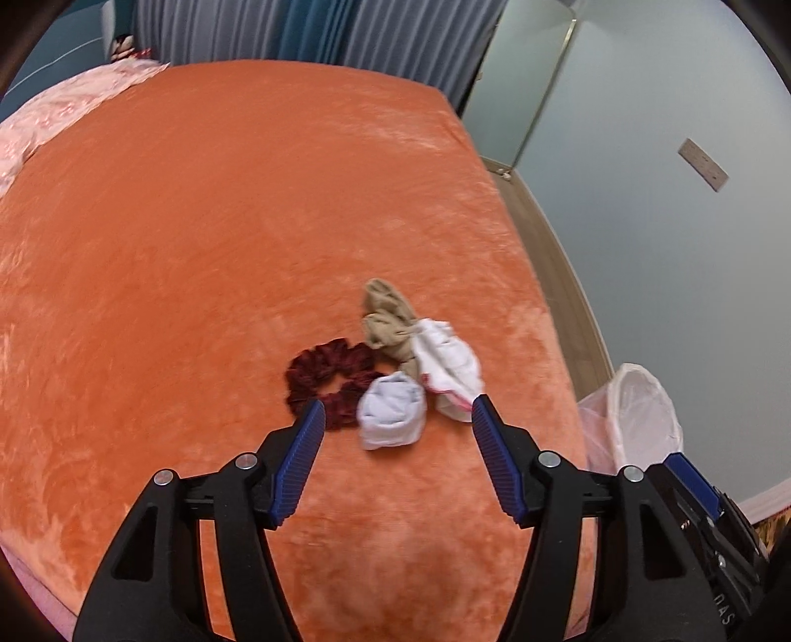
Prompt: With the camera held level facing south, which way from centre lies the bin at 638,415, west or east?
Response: west

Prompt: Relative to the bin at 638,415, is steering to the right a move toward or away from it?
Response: toward

